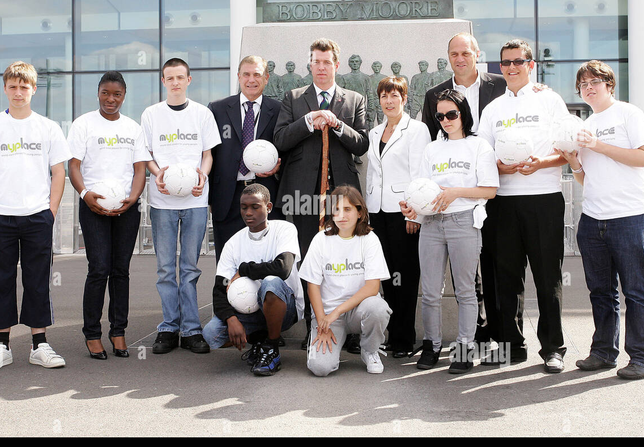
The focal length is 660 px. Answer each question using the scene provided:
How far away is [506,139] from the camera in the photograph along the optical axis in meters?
4.11

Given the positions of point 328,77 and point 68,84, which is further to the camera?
point 68,84

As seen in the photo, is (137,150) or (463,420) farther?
(137,150)

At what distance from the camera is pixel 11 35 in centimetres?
1873

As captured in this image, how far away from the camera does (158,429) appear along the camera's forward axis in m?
3.13

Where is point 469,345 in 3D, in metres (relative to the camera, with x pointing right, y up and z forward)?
(0.96, -0.80, 4.31)

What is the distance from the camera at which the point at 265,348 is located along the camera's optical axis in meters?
4.30

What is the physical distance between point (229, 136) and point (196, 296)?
4.10ft

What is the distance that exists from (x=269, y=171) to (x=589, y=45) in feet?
49.5

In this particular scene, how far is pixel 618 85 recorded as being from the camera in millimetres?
17270

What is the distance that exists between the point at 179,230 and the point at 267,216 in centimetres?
123

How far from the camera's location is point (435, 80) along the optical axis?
615cm

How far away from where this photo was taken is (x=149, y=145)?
496 centimetres

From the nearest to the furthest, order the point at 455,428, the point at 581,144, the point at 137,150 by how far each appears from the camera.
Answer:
the point at 455,428
the point at 581,144
the point at 137,150

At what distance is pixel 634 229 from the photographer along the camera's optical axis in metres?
4.09

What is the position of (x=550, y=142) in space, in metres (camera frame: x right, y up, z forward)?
(1.48, 0.52, 4.29)

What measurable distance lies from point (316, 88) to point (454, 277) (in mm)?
1736

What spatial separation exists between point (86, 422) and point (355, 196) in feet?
6.89

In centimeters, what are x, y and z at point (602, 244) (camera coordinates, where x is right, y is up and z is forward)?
(180, -13, 424)

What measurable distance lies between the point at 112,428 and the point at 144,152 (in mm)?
2273

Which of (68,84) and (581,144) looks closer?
(581,144)

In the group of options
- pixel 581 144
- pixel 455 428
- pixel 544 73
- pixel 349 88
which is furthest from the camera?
pixel 544 73

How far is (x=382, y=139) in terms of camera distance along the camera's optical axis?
4769mm
